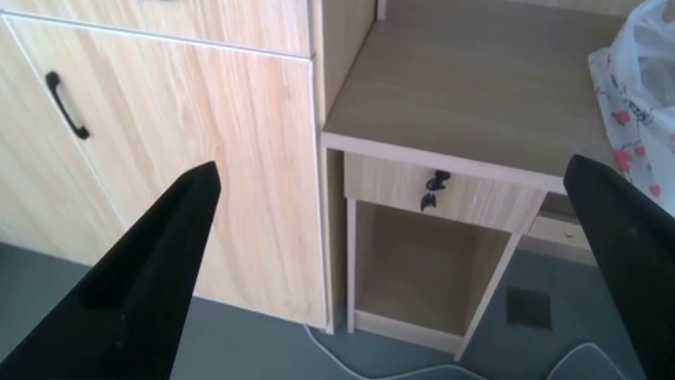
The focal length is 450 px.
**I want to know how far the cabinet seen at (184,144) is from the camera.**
69.5 cm

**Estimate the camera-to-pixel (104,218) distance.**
94.4 cm

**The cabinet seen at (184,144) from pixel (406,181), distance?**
34.1 cm

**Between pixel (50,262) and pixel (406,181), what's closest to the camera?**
pixel (406,181)

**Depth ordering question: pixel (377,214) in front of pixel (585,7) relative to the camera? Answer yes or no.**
no

